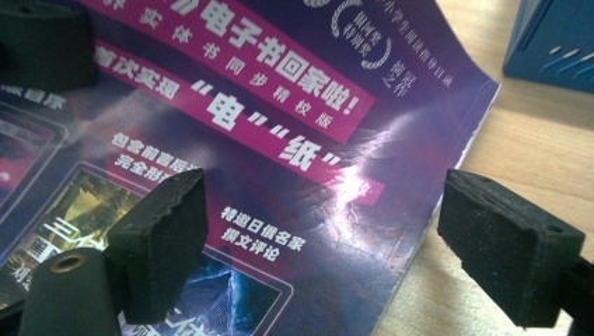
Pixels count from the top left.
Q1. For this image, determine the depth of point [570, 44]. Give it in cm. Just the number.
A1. 13

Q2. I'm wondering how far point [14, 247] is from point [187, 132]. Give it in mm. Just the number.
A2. 63

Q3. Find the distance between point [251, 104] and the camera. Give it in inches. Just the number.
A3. 4

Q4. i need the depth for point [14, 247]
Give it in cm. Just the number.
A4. 9

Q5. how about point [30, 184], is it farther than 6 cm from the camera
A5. Yes.

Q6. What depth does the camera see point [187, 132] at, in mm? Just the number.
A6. 106

